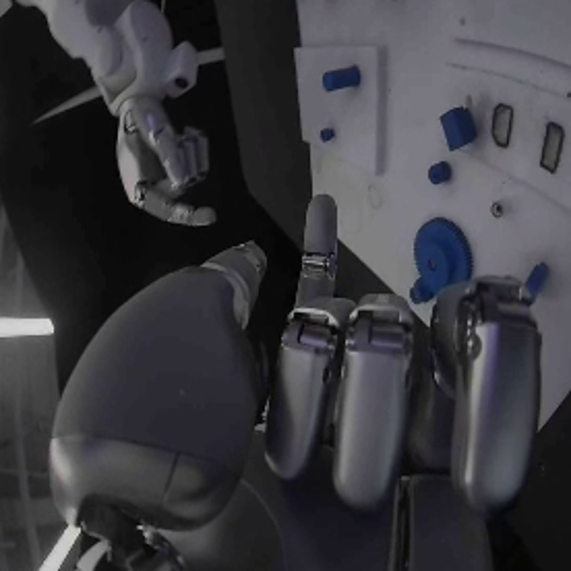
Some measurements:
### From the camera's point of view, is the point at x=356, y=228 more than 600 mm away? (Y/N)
N

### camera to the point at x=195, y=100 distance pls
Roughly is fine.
992 mm

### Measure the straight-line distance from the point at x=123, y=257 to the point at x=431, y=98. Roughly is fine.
1075 mm

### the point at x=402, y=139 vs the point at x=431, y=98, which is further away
the point at x=402, y=139

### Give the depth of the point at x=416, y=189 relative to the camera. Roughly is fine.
246 mm

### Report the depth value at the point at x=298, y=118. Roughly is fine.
401 mm

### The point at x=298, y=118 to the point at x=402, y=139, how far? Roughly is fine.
207 mm

